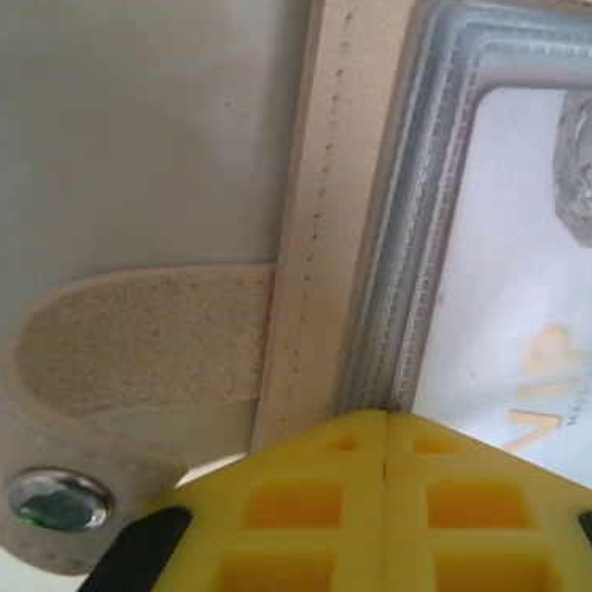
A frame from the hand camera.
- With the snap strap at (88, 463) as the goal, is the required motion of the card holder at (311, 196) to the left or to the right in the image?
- left
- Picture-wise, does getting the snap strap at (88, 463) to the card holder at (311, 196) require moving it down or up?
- up
